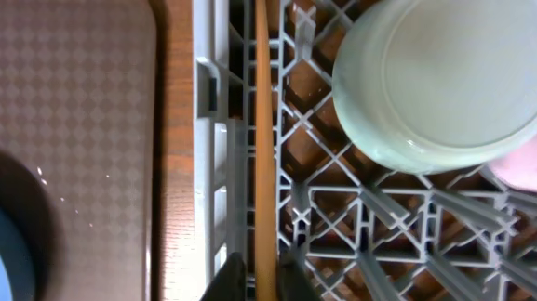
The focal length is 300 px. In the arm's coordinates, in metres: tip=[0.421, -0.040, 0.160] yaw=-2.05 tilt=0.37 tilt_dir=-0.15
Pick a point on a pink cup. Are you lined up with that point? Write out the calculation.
Pink cup: pixel (527, 176)
Spot straight below the gripper: (278, 193)
Offset right in the picture ≈ 0.154 m
Offset up in the picture ≈ 0.021 m
Picture right, in the arm's axes = (cos(yaw), sin(yaw)) = (cos(-2.05), sin(-2.05)) = (-0.461, -0.887)
Picture up, in the arm's axes = (-sin(yaw), cos(yaw)) = (0.887, -0.461)
Move = offset right * picture right + offset up * picture up = 0.154 * (-0.461, -0.887) + 0.021 * (0.887, -0.461) = (-0.052, -0.146) m
Target = tip + move = (0.421, -0.040) + (-0.052, -0.146) = (0.369, -0.186) m
Distance to move = sqrt((-0.052)^2 + (-0.146)^2) = 0.155 m
Lined up (within 0.02 m)? 0.155 >= 0.02, so no
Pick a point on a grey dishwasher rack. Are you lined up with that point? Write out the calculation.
Grey dishwasher rack: pixel (206, 139)
Spot straight below the gripper: (278, 193)
Offset right in the picture ≈ -0.036 m
Offset up in the picture ≈ 0.043 m
Picture right, in the arm's axes = (cos(yaw), sin(yaw)) = (cos(-2.05), sin(-2.05)) = (-0.461, -0.887)
Picture up, in the arm's axes = (-sin(yaw), cos(yaw)) = (0.887, -0.461)
Move = offset right * picture right + offset up * picture up = -0.036 * (-0.461, -0.887) + 0.043 * (0.887, -0.461) = (0.055, 0.012) m
Target = tip + move = (0.421, -0.040) + (0.055, 0.012) = (0.476, -0.028) m
Distance to move = sqrt(0.055^2 + 0.012^2) = 0.056 m
Lined up (within 0.02 m)? 0.056 >= 0.02, so no
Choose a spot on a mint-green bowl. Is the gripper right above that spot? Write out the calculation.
Mint-green bowl: pixel (452, 74)
Spot straight below the gripper: (278, 193)
Offset right in the picture ≈ 0.088 m
Offset up in the picture ≈ 0.075 m
Picture right, in the arm's axes = (cos(yaw), sin(yaw)) = (cos(-2.05), sin(-2.05)) = (-0.461, -0.887)
Picture up, in the arm's axes = (-sin(yaw), cos(yaw)) = (0.887, -0.461)
Move = offset right * picture right + offset up * picture up = 0.088 * (-0.461, -0.887) + 0.075 * (0.887, -0.461) = (0.026, -0.113) m
Target = tip + move = (0.421, -0.040) + (0.026, -0.113) = (0.447, -0.153) m
Distance to move = sqrt(0.026^2 + (-0.113)^2) = 0.116 m
Lined up (within 0.02 m)? 0.116 >= 0.02, so no
